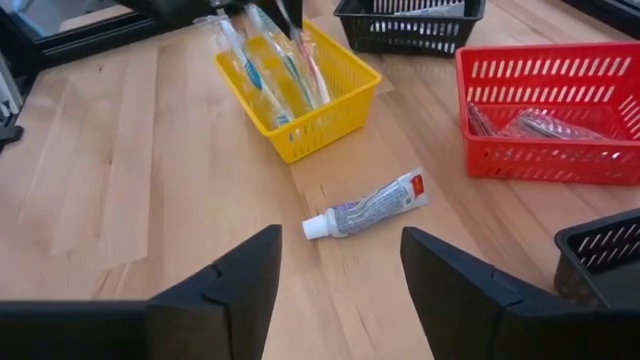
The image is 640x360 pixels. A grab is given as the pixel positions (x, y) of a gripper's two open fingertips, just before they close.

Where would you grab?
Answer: [[357, 193], [375, 240]]

